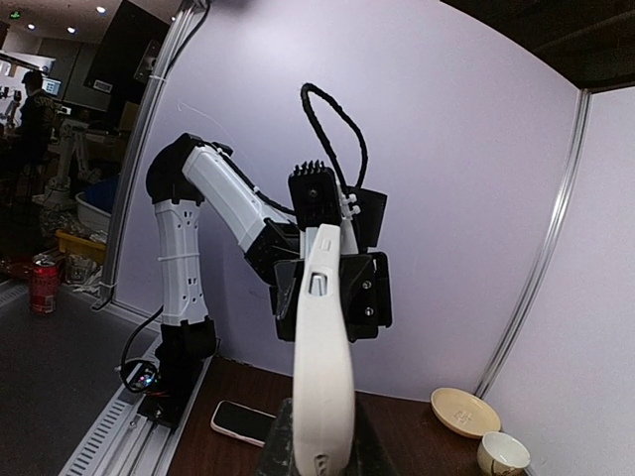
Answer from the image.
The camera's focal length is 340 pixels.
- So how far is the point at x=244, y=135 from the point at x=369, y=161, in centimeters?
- 26.1cm.
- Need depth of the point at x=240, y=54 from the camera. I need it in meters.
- 0.614m.
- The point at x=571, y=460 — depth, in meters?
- 0.448m.
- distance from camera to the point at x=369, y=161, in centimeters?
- 68.1cm.
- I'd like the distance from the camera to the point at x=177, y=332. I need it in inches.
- 18.3in.
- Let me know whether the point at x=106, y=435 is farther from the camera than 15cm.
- Yes.
